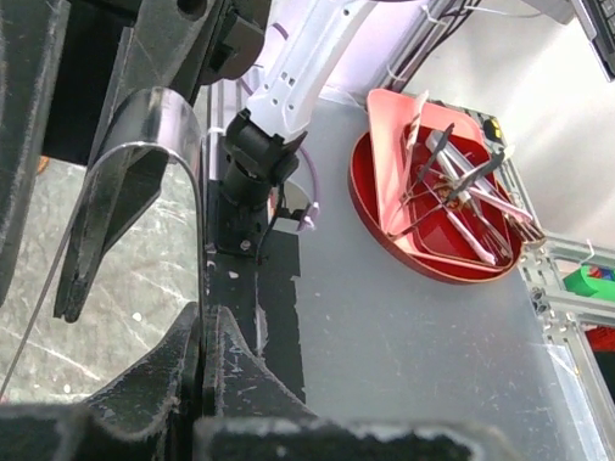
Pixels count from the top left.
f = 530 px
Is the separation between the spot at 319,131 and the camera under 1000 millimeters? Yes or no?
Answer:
yes
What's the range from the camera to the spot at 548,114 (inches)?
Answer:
Looks like 56.1 inches.
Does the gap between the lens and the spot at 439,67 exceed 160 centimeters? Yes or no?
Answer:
no
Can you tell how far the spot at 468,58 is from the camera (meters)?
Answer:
Looks like 1.176 meters.
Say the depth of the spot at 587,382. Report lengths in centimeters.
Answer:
The spot at 587,382 sits about 78.5 centimeters away.
